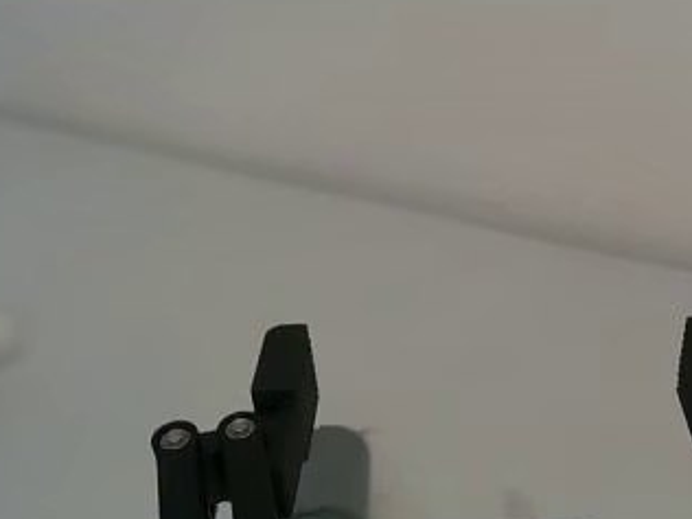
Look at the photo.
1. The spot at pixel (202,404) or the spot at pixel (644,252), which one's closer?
the spot at pixel (202,404)
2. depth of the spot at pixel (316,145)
54.8 centimetres
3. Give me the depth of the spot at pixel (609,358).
39.8 centimetres
